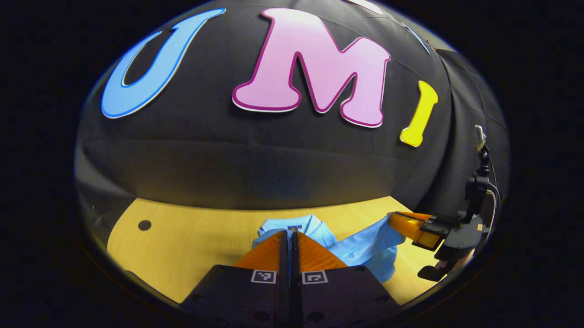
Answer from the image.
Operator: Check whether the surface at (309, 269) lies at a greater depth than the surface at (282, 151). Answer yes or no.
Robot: No.
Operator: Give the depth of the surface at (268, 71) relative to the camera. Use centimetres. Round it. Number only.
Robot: 19
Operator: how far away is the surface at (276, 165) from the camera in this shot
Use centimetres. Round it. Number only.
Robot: 30
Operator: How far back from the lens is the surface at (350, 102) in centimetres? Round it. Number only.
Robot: 27
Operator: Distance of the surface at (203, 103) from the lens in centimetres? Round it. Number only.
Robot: 19
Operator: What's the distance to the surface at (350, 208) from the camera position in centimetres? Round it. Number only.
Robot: 47
